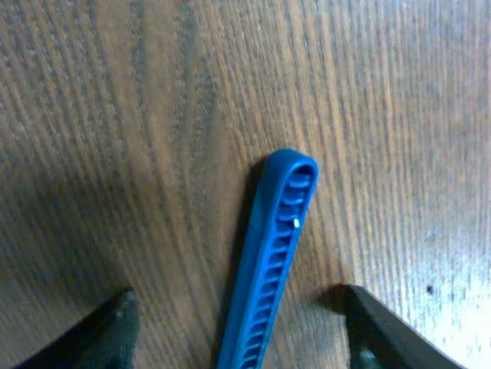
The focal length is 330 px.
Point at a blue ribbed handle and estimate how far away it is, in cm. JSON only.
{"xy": [289, 175], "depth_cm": 7.6}
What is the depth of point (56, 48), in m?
0.07
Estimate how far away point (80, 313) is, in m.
0.10
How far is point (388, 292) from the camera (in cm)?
9.9
